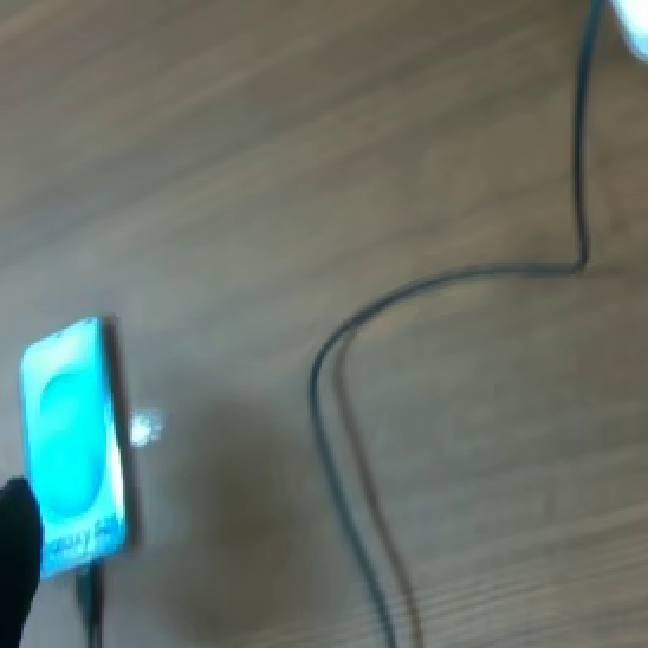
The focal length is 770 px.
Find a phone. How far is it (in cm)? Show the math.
Position in the image: (74, 464)
Opposite edges: (60, 333), (84, 563)
Apparent span = sqrt((84 - 60)**2 + (563 - 333)**2) = 231 px
Physical span ~ 14.4 cm
Distance from the camera = focal length * physical span / apparent span = 770 * 14.4 / 231 = 48.0 cm
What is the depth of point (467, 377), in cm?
39.6
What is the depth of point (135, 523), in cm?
44.1
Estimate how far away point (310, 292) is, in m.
0.447
